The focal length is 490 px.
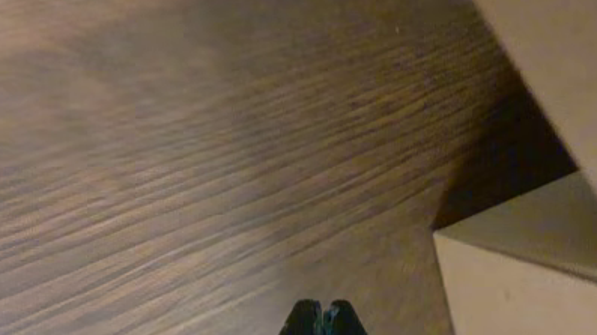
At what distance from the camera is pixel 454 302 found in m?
0.207

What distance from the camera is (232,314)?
0.597 ft

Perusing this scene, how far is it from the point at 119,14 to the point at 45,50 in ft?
0.084

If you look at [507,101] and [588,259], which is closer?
[588,259]

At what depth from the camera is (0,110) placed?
15.5cm

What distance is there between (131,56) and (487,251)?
144 mm

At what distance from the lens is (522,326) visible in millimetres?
171

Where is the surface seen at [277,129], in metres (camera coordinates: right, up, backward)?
(-0.008, 0.014, -0.184)

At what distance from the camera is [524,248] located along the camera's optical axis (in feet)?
0.546

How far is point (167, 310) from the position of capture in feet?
0.573

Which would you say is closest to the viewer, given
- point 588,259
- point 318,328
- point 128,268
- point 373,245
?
point 318,328

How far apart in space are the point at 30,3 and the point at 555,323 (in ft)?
0.648

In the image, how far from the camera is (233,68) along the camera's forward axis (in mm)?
178

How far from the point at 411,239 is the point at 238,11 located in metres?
0.115

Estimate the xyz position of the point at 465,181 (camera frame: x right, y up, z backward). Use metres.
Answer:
(0.074, -0.006, -0.213)

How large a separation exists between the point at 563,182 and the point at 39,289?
212 mm

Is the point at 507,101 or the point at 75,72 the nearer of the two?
the point at 75,72

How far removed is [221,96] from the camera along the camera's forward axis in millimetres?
177

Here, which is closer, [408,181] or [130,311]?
[130,311]

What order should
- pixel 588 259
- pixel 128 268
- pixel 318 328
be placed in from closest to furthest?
pixel 318 328, pixel 588 259, pixel 128 268

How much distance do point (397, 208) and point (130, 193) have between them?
0.104m

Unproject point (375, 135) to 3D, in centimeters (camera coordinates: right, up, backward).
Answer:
(3.1, 1.3, -19.8)

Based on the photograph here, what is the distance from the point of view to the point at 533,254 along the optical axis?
16.0 centimetres
